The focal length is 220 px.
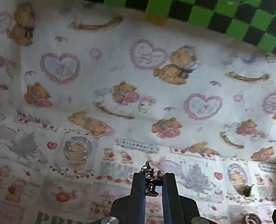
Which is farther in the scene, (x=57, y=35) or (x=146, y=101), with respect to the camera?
(x=146, y=101)

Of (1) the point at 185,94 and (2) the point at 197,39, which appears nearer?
(2) the point at 197,39

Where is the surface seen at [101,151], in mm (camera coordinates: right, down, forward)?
(-36, 39, 214)

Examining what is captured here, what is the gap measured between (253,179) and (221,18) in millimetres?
191

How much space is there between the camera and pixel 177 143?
0.236 metres

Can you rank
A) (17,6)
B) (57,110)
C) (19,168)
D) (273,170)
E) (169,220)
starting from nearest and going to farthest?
(169,220) < (17,6) < (19,168) < (57,110) < (273,170)

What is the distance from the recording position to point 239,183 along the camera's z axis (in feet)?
0.722

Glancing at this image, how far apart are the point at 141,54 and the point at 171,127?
8.5 centimetres

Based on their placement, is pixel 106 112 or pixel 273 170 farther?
pixel 273 170

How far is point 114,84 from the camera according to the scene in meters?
0.188

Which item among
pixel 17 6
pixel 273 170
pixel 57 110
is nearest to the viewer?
pixel 17 6

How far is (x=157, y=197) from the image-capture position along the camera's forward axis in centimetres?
18.9

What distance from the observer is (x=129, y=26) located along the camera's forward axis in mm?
154

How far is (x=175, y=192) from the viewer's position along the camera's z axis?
0.321ft

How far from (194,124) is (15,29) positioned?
19.1cm

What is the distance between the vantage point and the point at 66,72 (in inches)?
7.17

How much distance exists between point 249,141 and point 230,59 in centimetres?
11.3

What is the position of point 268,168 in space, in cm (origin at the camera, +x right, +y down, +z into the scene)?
(16.7, 7.1, 24.2)

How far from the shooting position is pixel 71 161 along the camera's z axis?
0.651 ft

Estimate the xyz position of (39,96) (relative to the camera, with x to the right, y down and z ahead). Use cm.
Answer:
(-9.6, -1.5, 20.1)

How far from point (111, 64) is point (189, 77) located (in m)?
0.065

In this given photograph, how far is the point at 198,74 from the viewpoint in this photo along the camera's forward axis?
0.585 feet

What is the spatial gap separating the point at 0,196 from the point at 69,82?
0.118 metres
